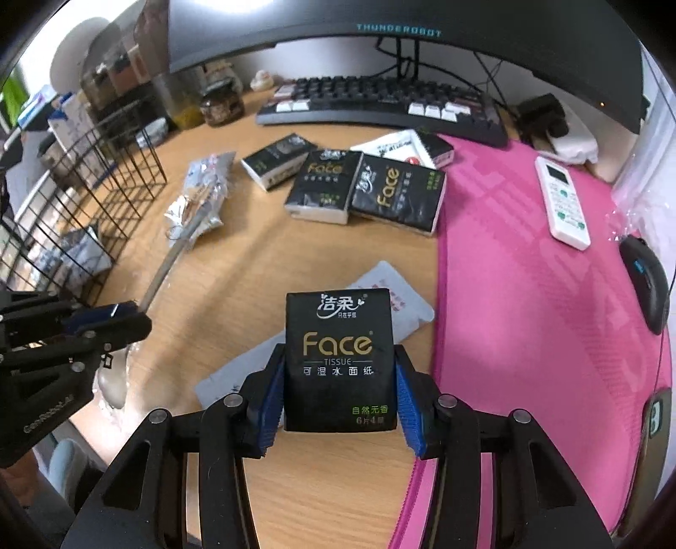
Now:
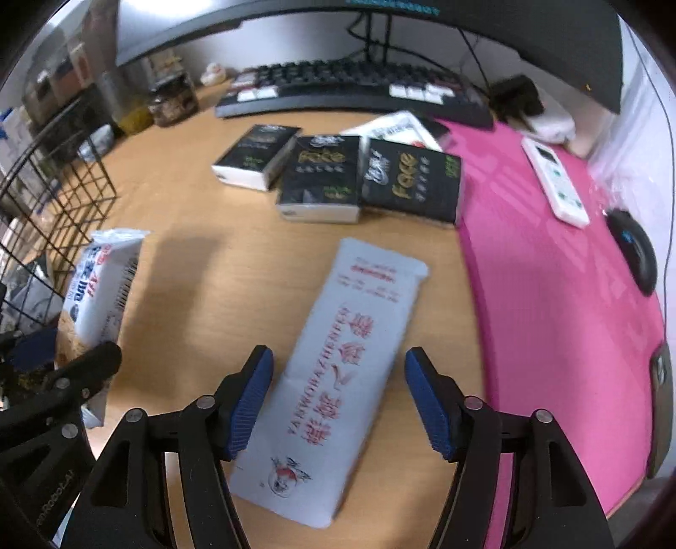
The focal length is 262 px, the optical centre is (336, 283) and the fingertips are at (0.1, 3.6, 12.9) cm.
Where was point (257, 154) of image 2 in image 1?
[267, 161]
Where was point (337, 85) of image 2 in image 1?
[361, 101]
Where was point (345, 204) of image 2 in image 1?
[335, 209]
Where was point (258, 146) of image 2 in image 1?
[275, 154]
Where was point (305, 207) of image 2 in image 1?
[304, 208]
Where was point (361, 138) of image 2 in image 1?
[361, 154]
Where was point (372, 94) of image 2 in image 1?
[391, 111]
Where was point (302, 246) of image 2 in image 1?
[302, 240]
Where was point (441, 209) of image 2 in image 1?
[419, 218]
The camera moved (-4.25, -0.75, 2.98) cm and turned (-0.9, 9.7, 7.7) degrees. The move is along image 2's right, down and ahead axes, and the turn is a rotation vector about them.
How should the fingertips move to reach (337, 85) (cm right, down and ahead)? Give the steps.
Match in image 1: (361, 101)
Lens distortion: large, but it has little effect on this depth
Without the rotation = (361, 101) rotated by (0.9, -9.7, -7.7) degrees = (291, 95)
Shift in x = 291 - 337 = -46 px
Pixels from centre = 291 - 336 = -45 px
Depth = (focal length * move right - pixels from centre * move ahead) / shift = (262 * (-4.25) - (-45) * 2.98) / (-46) = (-1113.5 - (-134.1)) / (-46) = -979.4 / (-46) = 21.3 cm
Right of the camera: about 0.1 cm
Down from the camera: about -20.4 cm
From the fingertips = (right, down, depth) - fingertips = (0.1, -20.4, 21.3) - (0.1, 3.6, 12.9) = (0.0, -24.0, 8.4) cm
Between the fingers? no
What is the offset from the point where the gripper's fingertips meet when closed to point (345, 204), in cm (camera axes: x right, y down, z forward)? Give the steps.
Match in image 1: (335, 209)
Lens distortion: small
Without the rotation = (335, 209) rotated by (0.9, -9.7, -7.7) degrees = (280, 207)
Shift in x = 280 - 345 = -65 px
Pixels from centre = 280 - 336 = -56 px
Depth = (focal length * move right - pixels from centre * move ahead) / shift = (262 * (-4.25) - (-56) * 2.98) / (-65) = (-1113.5 - (-166.88)) / (-65) = -946.62 / (-65) = 14.6 cm
Right of the camera = (x - centre x) * depth / focal length = (345 - 336) * 14.6 / 262 = 0.5 cm
Down from the camera = (y - centre y) * depth / focal length = (204 - 283) * 14.6 / 262 = -4.4 cm
From the fingertips = (right, down, depth) - fingertips = (0.5, -4.4, 14.6) - (0.1, 3.6, 12.9) = (0.4, -8.0, 1.7) cm
Between the fingers? no
